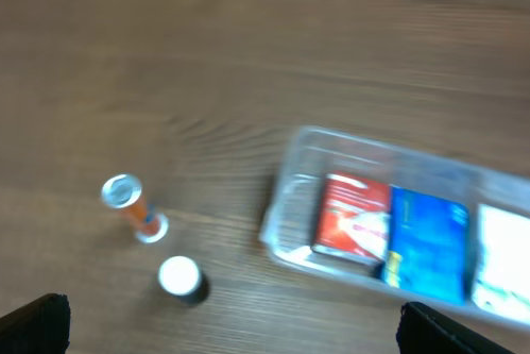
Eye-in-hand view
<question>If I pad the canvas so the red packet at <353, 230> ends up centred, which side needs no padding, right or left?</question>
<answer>left</answer>
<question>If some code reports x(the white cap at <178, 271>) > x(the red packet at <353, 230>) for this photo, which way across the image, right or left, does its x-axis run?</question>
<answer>left</answer>
